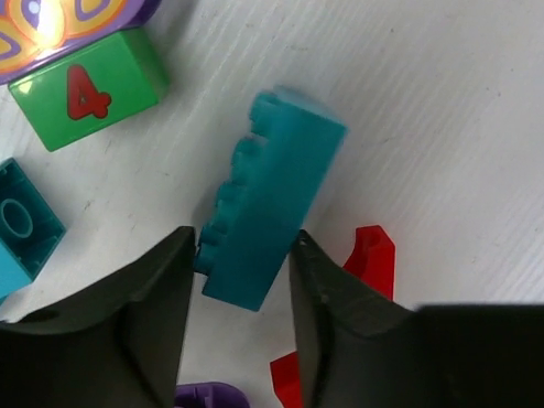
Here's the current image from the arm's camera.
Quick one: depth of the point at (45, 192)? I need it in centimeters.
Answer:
Around 14.5cm.
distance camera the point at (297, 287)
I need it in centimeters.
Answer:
About 11.1cm.
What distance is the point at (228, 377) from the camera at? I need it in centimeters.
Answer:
18.9cm or so.
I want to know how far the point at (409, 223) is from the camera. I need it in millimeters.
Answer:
Estimated at 168mm.
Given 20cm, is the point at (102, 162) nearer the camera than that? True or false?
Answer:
True.
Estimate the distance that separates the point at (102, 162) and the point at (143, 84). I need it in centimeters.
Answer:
They're about 4.8cm apart.
